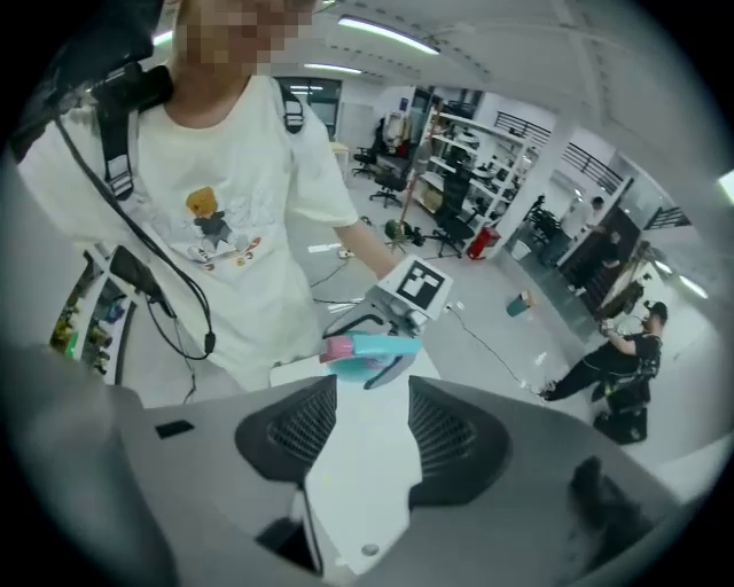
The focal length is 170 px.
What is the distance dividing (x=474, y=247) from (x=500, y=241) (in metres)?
0.557

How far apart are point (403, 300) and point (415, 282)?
0.028m

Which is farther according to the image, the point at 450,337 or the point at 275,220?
the point at 450,337

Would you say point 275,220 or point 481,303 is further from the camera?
point 481,303

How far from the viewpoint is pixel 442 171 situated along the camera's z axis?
291.9 cm

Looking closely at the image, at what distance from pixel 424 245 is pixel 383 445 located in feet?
8.438

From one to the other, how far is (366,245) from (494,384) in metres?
1.929

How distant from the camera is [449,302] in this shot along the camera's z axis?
197.2 centimetres

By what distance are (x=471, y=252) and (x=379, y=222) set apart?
164.0 centimetres

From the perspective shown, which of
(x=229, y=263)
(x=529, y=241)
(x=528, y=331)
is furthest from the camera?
(x=529, y=241)

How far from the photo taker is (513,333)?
185.1cm

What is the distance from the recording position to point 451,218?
7.588ft

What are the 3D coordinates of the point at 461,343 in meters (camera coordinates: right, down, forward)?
(0.946, 0.506, 1.661)

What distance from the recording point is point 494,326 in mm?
1869

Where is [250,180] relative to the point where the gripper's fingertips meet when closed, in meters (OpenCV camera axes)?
(-0.181, -0.232, 0.101)

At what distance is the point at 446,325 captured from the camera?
1.771 meters

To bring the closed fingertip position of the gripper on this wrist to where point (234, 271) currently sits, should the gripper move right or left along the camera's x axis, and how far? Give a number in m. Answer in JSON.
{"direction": "left", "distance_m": 0.242}

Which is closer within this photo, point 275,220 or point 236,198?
point 236,198

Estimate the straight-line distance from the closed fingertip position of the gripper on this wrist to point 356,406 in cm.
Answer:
53.2

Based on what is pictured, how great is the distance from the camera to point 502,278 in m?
2.507

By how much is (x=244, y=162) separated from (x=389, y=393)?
2.352 feet

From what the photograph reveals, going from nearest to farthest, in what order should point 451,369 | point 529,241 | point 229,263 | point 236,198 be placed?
point 236,198, point 229,263, point 451,369, point 529,241

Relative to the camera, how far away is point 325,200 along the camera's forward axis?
12.87 inches

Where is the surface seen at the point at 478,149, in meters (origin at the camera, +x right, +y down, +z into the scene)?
(1.769, -2.404, 2.063)

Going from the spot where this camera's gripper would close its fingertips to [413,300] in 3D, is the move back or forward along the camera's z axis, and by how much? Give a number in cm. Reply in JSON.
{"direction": "forward", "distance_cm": 10.8}

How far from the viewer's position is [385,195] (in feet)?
10.116

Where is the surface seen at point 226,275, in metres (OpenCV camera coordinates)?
(-0.261, -0.035, 0.257)
